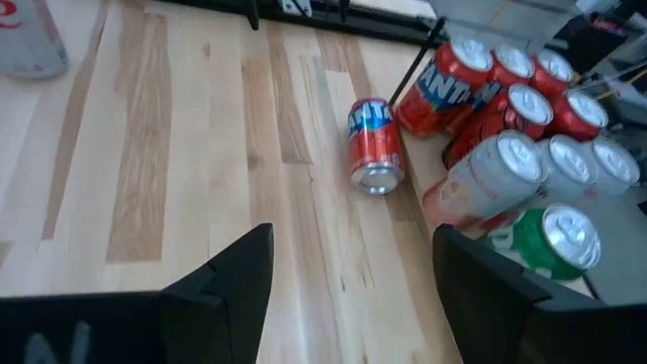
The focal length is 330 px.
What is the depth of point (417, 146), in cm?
43.7
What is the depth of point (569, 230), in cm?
26.2
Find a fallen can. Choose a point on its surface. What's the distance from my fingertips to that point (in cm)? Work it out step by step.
Where the fingertips would meet: pixel (358, 240), depth ~ 10.9 cm
Fallen can: pixel (371, 157), depth ~ 38.5 cm
Forward = object depth - fingertip depth = 38.5 - 10.9 = 27.6 cm
Right of the fingertips ~ 4.2 cm
Down from the fingertips ~ -5.0 cm
Distance = sqrt(forward**2 + right**2 + down**2) = sqrt(27.6**2 + 4.2**2 + (-5.0)**2) = 28.4 cm
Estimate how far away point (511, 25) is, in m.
0.385
